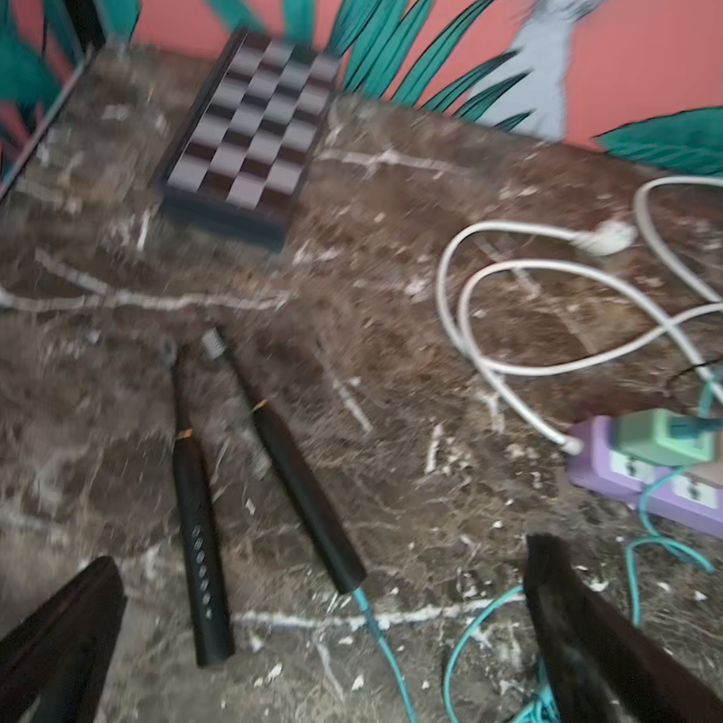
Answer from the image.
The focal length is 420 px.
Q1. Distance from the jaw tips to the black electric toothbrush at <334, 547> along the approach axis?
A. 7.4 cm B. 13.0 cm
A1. B

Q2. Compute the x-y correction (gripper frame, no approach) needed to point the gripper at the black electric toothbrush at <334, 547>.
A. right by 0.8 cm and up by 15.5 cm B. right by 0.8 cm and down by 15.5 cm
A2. B

